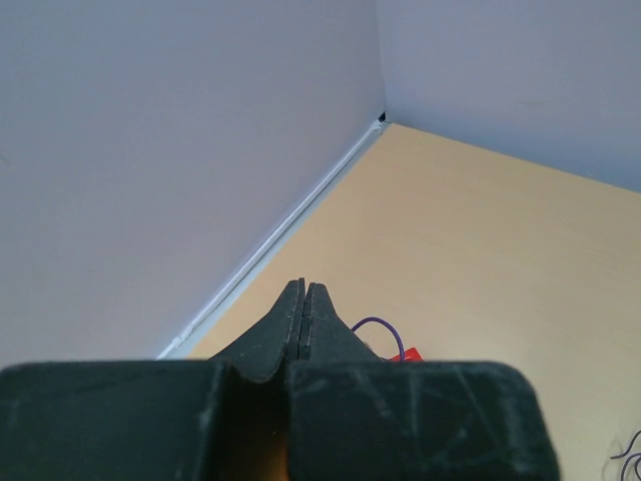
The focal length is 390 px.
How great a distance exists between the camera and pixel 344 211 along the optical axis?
63.8 cm

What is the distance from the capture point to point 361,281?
1.820ft

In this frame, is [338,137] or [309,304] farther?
[338,137]

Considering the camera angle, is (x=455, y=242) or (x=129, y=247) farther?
(x=455, y=242)

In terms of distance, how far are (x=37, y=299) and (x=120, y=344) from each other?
0.13m

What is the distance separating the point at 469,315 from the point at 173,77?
17.21 inches

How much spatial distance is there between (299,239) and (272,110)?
198 mm

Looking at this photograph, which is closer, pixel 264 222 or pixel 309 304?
pixel 309 304

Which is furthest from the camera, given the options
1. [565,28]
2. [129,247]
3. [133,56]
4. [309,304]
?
[565,28]

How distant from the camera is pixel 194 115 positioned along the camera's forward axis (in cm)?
44.1

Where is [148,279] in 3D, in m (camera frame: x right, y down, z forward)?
(-0.216, 0.041, 0.483)

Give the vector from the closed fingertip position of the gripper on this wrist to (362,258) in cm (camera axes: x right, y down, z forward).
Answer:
(6.3, 0.1, 42.7)

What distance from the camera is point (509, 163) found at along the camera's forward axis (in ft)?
2.06

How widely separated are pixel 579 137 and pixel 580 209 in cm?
11.4

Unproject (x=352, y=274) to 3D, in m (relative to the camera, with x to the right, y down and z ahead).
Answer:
(0.041, 0.040, 0.565)

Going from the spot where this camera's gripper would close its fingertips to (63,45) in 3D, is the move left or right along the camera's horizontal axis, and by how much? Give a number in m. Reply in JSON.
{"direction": "left", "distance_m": 0.205}

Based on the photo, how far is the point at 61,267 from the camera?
15.32 inches

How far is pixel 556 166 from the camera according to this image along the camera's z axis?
63.0 centimetres

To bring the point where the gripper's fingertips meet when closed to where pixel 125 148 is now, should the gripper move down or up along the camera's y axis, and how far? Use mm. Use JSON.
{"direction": "up", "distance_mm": 114}

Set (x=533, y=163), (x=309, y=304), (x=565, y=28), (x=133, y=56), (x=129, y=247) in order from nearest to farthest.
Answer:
1. (x=309, y=304)
2. (x=133, y=56)
3. (x=129, y=247)
4. (x=565, y=28)
5. (x=533, y=163)

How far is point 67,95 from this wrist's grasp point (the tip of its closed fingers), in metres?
0.32

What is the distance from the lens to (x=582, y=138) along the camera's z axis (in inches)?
22.57

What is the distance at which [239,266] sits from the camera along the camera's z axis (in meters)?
0.61

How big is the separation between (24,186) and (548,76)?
63.6cm

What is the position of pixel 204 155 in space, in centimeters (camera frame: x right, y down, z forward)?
(-14.4, -11.0, 47.5)

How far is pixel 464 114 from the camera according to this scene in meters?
0.67

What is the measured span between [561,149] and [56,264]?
0.69 meters
